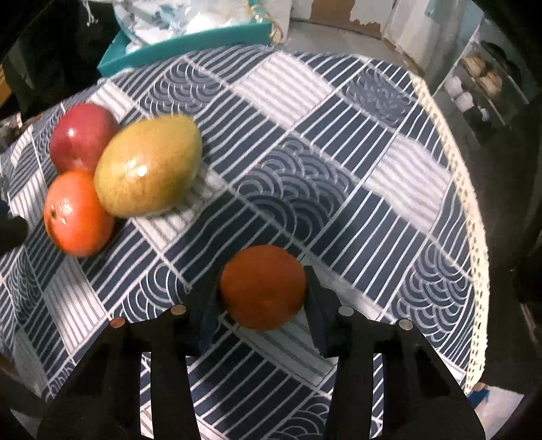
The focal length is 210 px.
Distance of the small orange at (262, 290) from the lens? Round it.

The small orange at (262, 290) lies at roughly 9 cm from the camera.

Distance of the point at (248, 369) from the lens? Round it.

The point at (248, 369) lies at roughly 11 cm from the camera.

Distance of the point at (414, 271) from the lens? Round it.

The point at (414, 271) lies at roughly 13 cm from the camera.

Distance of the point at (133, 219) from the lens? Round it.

The point at (133, 219) lies at roughly 15 cm from the camera.

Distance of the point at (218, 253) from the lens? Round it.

The point at (218, 253) lies at roughly 14 cm from the camera.

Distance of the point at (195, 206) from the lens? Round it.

The point at (195, 206) lies at roughly 15 cm from the camera.

